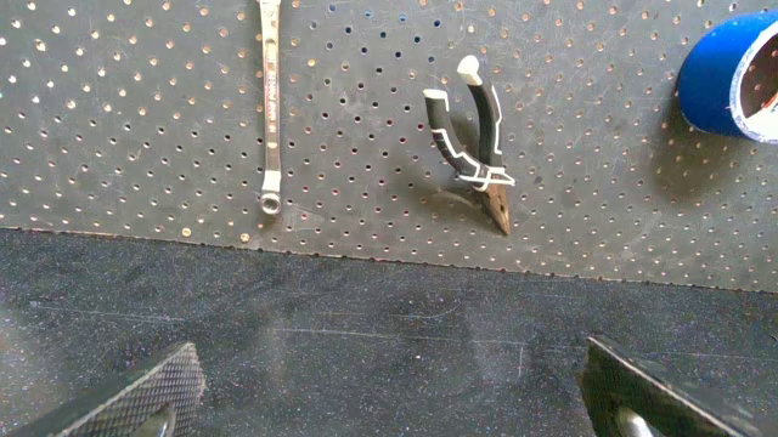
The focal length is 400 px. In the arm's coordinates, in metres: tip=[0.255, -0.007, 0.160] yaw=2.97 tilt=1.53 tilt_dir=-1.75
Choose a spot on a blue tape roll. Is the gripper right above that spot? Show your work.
Blue tape roll: at (714, 68)
Spot straight below the gripper: below the image
Error right in the image ≈ 0.222 m
Error up in the image ≈ 0.255 m
Image right, in the arm's axes = (cos(yaw), sin(yaw)) = (cos(2.97), sin(2.97)) = (-0.985, 0.171)
Image up, in the arm's axes = (-sin(yaw), cos(yaw)) = (-0.171, -0.985)
Move = error right * image right + error up * image up = 0.222 * (-0.985, 0.171) + 0.255 * (-0.171, -0.985) = (-0.262, -0.213) m
Target = tip + move = (0.255, -0.007) + (-0.262, -0.213) = (-0.007, -0.220) m
Length of the move = sqrt((-0.262)^2 + (-0.213)^2) = 0.338 m
Lined up (within 0.02 m)? 0.338 >= 0.02, so no
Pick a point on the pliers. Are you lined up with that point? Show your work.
Pliers: at (481, 170)
Spot straight below the gripper: below the image
Error right in the image ≈ 0.069 m
Error up in the image ≈ 0.223 m
Image right, in the arm's axes = (cos(yaw), sin(yaw)) = (cos(2.97), sin(2.97)) = (-0.985, 0.171)
Image up, in the arm's axes = (-sin(yaw), cos(yaw)) = (-0.171, -0.985)
Move = error right * image right + error up * image up = 0.069 * (-0.985, 0.171) + 0.223 * (-0.171, -0.985) = (-0.106, -0.208) m
Target = tip + move = (0.255, -0.007) + (-0.106, -0.208) = (0.149, -0.215) m
Length of the move = sqrt((-0.106)^2 + (-0.208)^2) = 0.233 m
Lined up (within 0.02 m)? 0.233 >= 0.02, so no
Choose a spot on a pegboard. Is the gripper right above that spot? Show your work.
Pegboard: at (644, 205)
Spot straight below the gripper: below the image
Error right in the image ≈ 0.237 m
Error up in the image ≈ 0.270 m
Image right, in the arm's axes = (cos(yaw), sin(yaw)) = (cos(2.97), sin(2.97)) = (-0.985, 0.171)
Image up, in the arm's axes = (-sin(yaw), cos(yaw)) = (-0.171, -0.985)
Move = error right * image right + error up * image up = 0.237 * (-0.985, 0.171) + 0.270 * (-0.171, -0.985) = (-0.280, -0.225) m
Target = tip + move = (0.255, -0.007) + (-0.280, -0.225) = (-0.025, -0.232) m
Length of the move = sqrt((-0.280)^2 + (-0.225)^2) = 0.359 m
Lined up (within 0.02 m)? 0.359 >= 0.02, so no
